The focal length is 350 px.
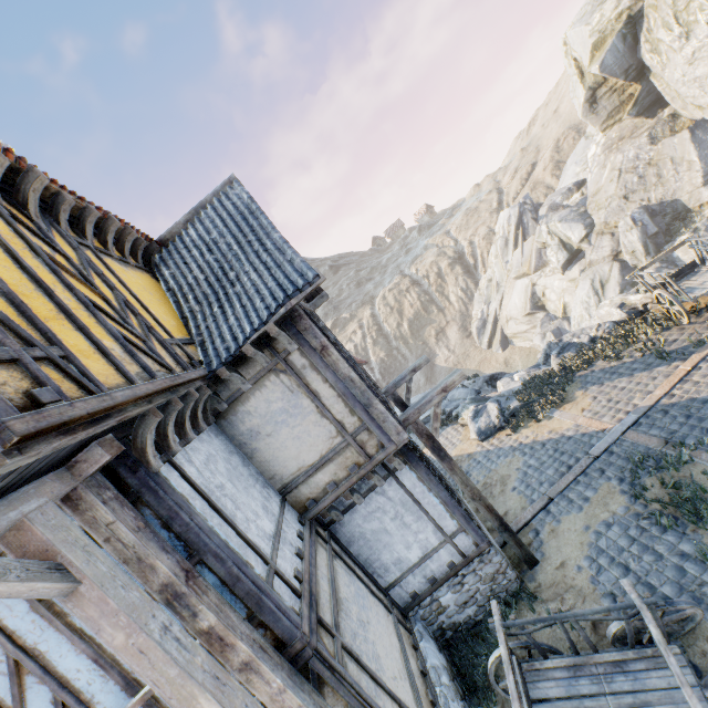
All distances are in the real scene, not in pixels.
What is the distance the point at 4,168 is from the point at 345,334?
62.5m

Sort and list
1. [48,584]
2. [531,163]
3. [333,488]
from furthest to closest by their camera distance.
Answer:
[531,163] > [333,488] > [48,584]

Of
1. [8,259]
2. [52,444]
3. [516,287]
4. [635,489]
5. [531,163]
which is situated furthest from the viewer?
[531,163]

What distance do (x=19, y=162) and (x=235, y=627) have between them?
537 centimetres

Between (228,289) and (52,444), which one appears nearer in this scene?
(52,444)

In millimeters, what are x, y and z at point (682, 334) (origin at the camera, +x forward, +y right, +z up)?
(9633, 8925, 527)

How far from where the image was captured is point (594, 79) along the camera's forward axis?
27641 millimetres

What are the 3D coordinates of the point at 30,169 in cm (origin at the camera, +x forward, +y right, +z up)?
(400, -366, 208)

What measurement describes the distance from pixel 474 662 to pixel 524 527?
2958 millimetres

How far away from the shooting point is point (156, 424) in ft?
12.1

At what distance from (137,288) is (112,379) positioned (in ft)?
10.1

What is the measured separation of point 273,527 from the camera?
16.5 feet

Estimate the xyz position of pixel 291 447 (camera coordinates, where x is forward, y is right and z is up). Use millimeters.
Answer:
(6031, -1065, -1593)

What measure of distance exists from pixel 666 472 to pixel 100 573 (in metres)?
8.81

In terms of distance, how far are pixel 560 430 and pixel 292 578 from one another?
847 centimetres

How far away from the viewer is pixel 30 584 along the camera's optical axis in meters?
2.28

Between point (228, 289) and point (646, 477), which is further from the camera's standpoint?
point (646, 477)

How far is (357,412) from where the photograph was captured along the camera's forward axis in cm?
599

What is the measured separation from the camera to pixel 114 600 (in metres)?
2.58

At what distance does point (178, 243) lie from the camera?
290 inches

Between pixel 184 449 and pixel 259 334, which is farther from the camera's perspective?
pixel 259 334

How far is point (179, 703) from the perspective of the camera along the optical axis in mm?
2658

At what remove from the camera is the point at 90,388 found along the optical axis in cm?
268
